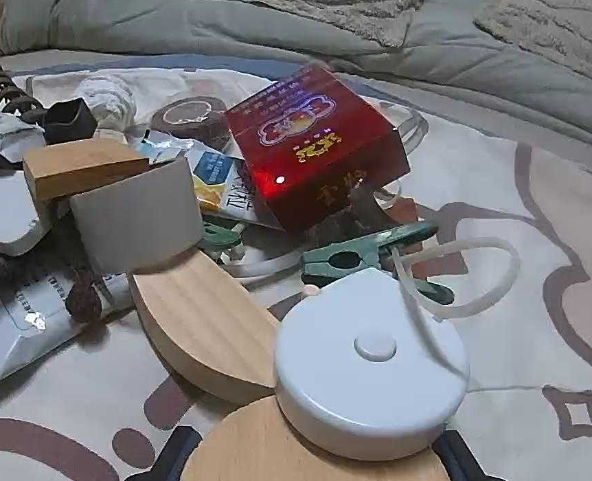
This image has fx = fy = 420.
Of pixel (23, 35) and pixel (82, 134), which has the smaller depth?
Pixel (82, 134).
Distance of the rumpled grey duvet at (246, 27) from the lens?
57.1 cm.
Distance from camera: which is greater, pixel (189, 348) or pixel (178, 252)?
Pixel (178, 252).
